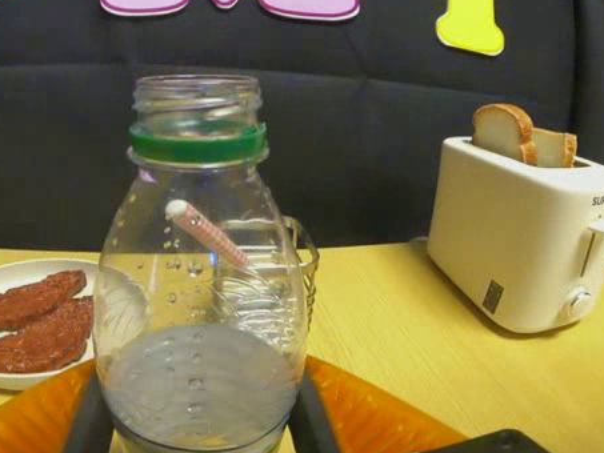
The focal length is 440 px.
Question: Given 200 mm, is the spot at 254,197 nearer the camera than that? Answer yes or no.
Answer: yes

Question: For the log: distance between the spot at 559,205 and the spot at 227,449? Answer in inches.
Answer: 12.2 in

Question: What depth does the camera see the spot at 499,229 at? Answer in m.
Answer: 0.366 m

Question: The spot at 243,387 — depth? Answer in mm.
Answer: 97 mm

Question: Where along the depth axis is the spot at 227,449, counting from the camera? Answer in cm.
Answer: 10.1 cm

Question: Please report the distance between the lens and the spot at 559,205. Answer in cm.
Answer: 30.2 cm

